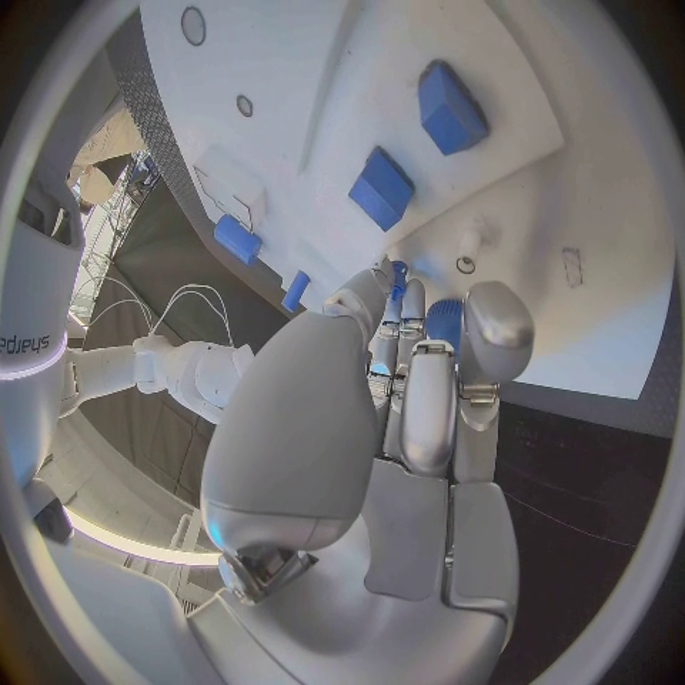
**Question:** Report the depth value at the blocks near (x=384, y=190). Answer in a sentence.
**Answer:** The camera is separated from the blocks near (x=384, y=190) by 6.5 cm.

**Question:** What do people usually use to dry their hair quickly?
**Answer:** a hair dryer

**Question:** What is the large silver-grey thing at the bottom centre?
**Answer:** a robot hand

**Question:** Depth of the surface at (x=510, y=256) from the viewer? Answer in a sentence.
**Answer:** The z-distance from the camera to the surface at (x=510, y=256) is 7.1 cm.

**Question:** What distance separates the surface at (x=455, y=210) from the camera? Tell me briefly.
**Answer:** The scene depth at the surface at (x=455, y=210) is 7.3 cm.

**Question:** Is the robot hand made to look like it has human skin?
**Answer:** No, it's plain grey and silver

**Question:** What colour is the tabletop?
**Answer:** The tabletop is white.

